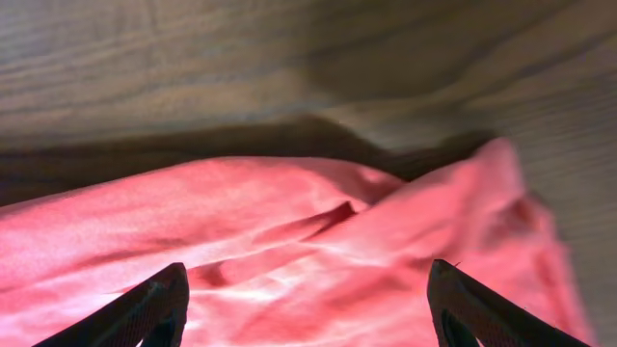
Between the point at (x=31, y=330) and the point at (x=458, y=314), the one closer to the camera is the point at (x=458, y=314).
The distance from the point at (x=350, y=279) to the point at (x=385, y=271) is 2 centimeters.
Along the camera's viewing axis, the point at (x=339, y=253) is 18 centimeters out.
